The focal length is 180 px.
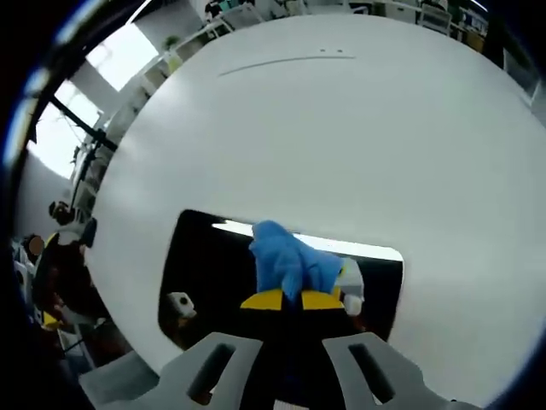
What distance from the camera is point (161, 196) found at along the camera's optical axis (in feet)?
0.71

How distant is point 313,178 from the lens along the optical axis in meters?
0.16

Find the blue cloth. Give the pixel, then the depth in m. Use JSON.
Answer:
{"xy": [290, 260], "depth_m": 0.109}

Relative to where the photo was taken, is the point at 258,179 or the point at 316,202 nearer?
the point at 316,202

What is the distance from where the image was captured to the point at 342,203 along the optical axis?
0.14m

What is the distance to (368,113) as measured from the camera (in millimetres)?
169

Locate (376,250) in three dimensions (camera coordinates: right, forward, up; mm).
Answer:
(69, 120, -31)

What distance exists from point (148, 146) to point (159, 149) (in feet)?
0.23

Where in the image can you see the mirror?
(205, 264)

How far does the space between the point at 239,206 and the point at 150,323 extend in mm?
209

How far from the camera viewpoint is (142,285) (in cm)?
17.9

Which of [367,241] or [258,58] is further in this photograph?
[258,58]

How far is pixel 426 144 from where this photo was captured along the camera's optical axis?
0.14 metres

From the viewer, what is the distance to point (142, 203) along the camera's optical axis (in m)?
0.23

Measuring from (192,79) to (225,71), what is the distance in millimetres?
156

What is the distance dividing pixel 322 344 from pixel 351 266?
0.231 ft

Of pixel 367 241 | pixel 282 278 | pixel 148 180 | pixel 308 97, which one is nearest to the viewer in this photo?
pixel 282 278

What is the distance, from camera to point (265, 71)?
25.8cm

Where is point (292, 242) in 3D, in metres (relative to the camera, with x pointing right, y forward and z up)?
(0.005, 0.119, -0.022)
